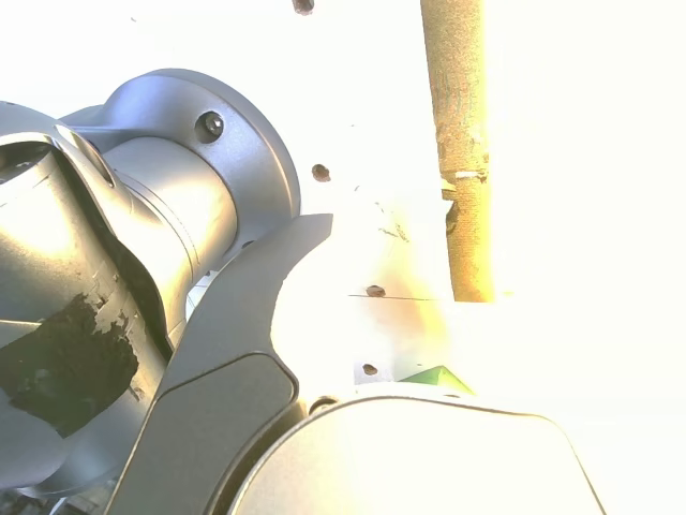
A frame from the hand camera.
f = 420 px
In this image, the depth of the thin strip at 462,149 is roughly 16.2 centimeters.
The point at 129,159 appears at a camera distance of 16.0 centimeters.
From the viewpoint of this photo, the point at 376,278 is 21.7 centimeters away.
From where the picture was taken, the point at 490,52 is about 14.0 centimeters away.
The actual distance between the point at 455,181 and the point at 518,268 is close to 5.1 centimeters.
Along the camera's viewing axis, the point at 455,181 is 17.1 centimeters out.
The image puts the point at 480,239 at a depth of 18.4 centimeters.
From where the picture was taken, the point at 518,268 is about 18.6 centimeters away.
